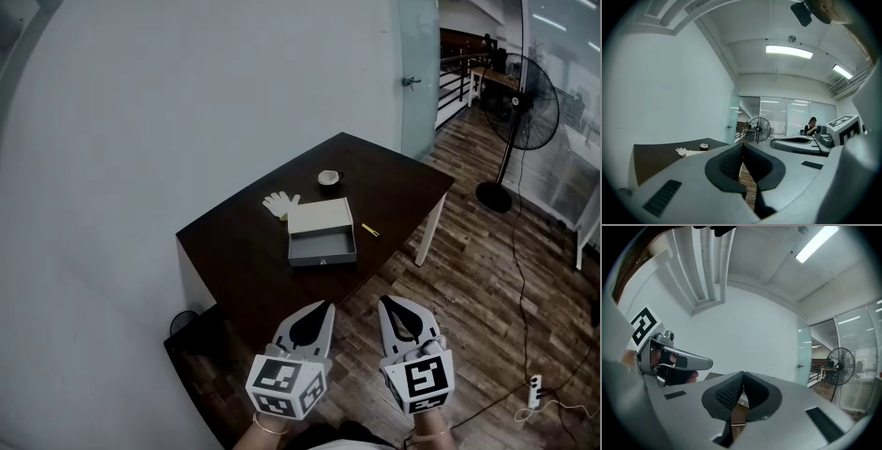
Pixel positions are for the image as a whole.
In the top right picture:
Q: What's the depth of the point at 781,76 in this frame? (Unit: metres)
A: 2.852 metres.
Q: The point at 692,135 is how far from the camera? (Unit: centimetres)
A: 91.8 centimetres.
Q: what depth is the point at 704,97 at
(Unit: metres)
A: 1.141 metres.
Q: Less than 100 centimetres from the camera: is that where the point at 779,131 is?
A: No.
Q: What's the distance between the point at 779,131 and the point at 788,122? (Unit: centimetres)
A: 56.0 centimetres.
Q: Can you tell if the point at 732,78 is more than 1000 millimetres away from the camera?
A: Yes.
